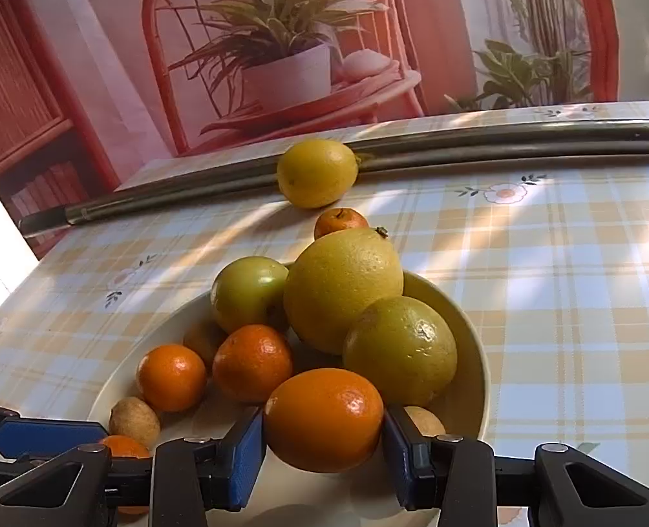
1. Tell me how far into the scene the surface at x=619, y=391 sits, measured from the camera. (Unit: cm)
17.4
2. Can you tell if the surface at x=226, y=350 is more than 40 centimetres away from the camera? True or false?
false
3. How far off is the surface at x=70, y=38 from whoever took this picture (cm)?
59.0
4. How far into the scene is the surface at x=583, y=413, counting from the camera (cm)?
17.3
